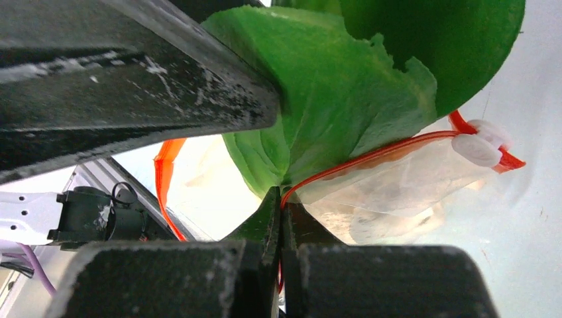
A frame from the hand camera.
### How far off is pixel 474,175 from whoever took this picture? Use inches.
11.4

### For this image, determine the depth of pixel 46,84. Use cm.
6.1

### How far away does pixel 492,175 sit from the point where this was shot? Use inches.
11.2

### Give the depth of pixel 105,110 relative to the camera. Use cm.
6.7

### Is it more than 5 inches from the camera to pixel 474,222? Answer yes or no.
yes

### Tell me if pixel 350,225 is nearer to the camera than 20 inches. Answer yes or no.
yes

